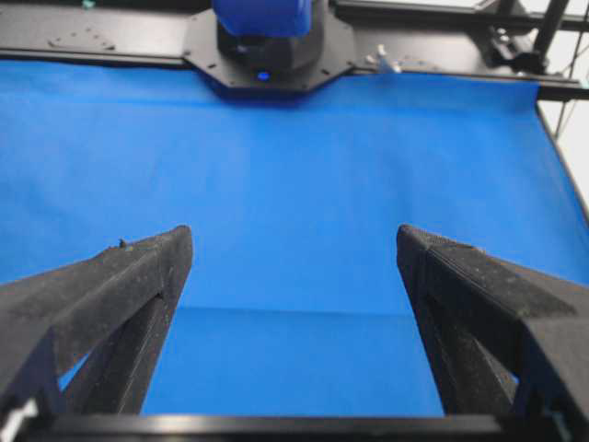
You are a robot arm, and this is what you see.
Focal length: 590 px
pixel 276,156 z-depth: 59 cm
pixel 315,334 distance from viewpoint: 46 cm
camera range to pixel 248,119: 62 cm
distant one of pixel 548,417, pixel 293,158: Pixel 293,158
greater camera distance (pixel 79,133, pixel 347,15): Pixel 347,15
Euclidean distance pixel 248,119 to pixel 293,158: 7 cm
